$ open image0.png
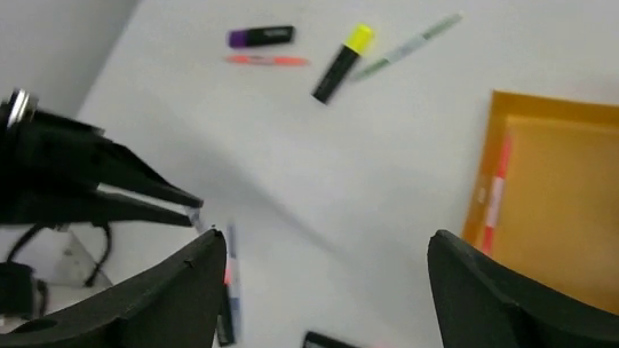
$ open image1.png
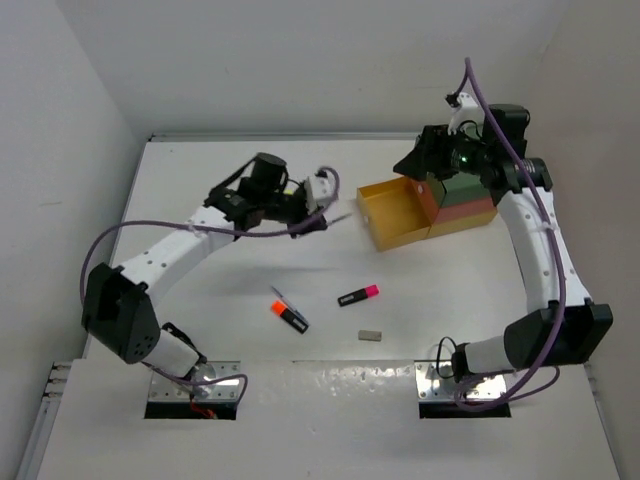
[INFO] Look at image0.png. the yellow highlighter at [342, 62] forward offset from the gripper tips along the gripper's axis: 37.8 cm
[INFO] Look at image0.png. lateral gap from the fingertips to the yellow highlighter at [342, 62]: 1.5 cm to the right
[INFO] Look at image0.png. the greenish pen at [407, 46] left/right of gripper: right
